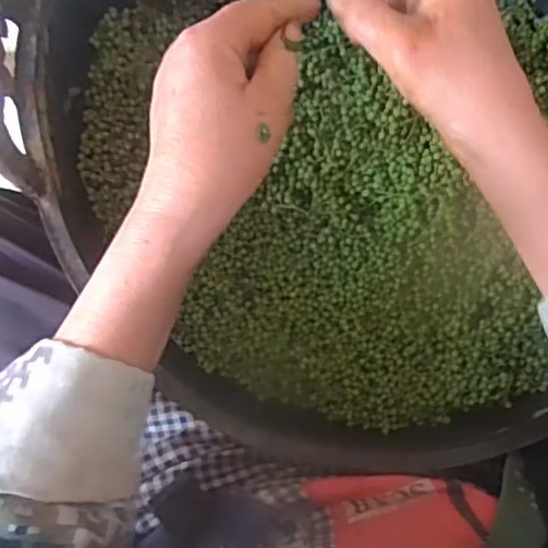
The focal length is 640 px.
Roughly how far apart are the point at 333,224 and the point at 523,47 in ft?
0.749

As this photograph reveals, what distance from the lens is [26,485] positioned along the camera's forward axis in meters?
0.275

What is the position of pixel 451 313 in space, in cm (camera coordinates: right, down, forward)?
(13.2, 3.0, 46.2)

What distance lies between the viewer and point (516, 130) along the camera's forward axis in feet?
0.937

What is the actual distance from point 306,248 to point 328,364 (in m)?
0.092

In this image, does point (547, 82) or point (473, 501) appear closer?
point (473, 501)

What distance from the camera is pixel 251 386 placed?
0.467m

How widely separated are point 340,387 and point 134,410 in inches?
7.61

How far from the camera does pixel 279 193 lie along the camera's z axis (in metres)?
0.492

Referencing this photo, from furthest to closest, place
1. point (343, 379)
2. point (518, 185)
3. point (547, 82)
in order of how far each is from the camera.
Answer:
point (547, 82) → point (343, 379) → point (518, 185)

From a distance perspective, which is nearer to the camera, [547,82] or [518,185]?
[518,185]

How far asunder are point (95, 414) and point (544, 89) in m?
0.423

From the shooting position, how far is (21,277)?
48.2 centimetres

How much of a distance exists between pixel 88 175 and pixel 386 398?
26.2 centimetres

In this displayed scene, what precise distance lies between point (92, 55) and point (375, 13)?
269 mm

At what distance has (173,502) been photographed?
40.1 cm

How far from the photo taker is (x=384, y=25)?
0.305m

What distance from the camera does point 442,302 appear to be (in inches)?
18.41

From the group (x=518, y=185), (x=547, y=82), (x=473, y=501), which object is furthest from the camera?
(x=547, y=82)

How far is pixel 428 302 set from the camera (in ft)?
1.552

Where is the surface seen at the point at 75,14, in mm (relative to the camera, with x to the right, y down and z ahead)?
(-133, -176, 489)

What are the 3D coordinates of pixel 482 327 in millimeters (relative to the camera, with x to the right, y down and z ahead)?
(151, 39, 447)

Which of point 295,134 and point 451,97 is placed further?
point 295,134
